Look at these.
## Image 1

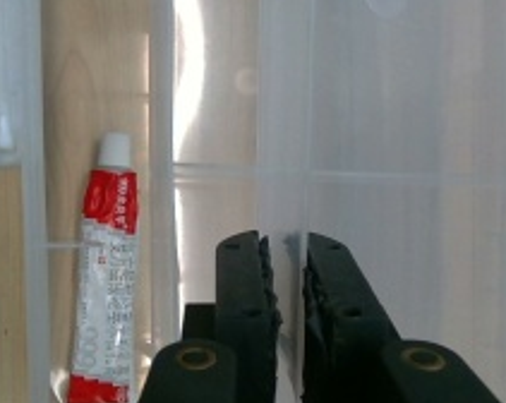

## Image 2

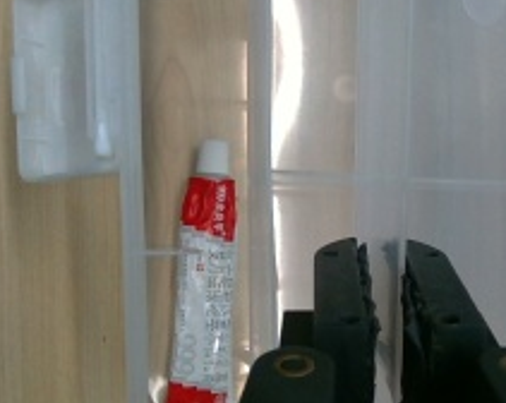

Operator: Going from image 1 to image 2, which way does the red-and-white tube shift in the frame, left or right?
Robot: Right
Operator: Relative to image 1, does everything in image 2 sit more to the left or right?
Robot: Right
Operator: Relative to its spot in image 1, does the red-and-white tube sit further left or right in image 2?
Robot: Right
